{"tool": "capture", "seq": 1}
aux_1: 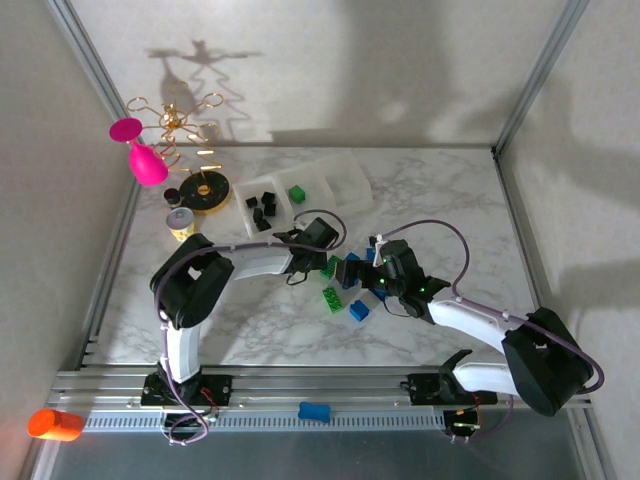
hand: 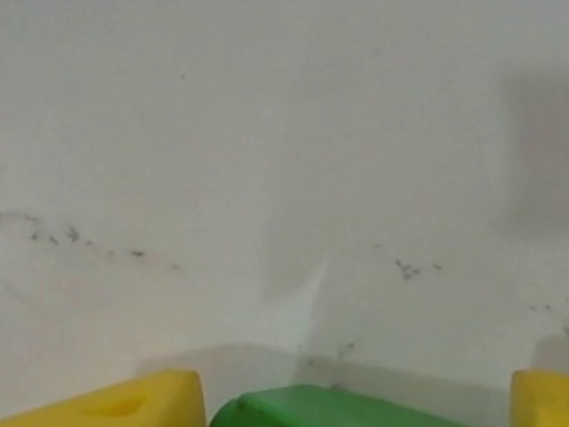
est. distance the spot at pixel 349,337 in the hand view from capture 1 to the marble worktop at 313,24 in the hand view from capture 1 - 4 centimetres
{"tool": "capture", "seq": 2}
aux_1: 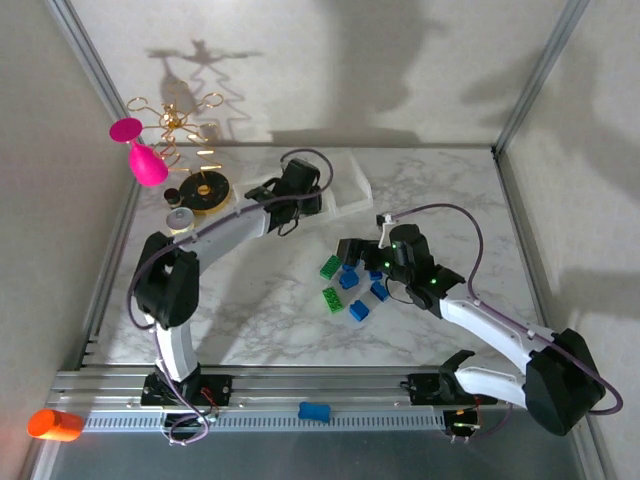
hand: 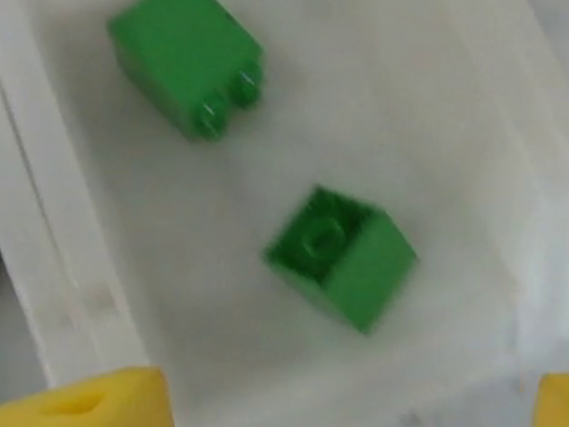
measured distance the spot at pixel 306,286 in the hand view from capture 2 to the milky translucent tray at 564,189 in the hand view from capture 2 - 8 centimetres
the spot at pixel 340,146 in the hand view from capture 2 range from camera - 25 centimetres
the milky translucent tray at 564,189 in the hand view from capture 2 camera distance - 18 centimetres
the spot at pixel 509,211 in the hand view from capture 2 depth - 19 centimetres
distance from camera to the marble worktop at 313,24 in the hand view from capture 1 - 10 centimetres
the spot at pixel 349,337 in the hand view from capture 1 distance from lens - 10 centimetres
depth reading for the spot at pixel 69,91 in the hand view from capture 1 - 10 centimetres
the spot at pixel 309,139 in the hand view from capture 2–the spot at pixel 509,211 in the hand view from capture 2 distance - 8 centimetres
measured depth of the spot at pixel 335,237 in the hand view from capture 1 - 10 centimetres
